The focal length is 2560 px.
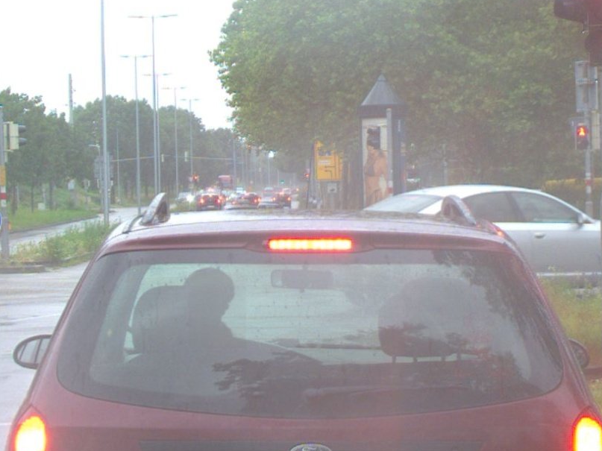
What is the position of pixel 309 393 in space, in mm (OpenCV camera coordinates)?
(22, 401, 6100)

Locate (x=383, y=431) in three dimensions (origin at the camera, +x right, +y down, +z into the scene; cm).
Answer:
(20, 49, 605)

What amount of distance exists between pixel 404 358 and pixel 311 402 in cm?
25

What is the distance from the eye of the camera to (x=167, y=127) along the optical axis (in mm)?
6206

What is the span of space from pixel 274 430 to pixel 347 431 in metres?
0.18

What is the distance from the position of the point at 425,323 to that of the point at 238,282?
0.47m

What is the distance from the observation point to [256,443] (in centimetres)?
608

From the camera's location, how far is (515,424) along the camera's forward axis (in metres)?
6.07

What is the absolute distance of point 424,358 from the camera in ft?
20.2

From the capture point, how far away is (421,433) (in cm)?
608

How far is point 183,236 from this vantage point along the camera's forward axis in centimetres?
619

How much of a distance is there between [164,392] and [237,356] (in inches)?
8.0

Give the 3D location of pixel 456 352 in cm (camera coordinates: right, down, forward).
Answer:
(38, 31, 625)

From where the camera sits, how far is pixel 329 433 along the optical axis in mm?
6067

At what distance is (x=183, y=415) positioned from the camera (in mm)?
6077

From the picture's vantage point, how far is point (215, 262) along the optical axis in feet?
20.6
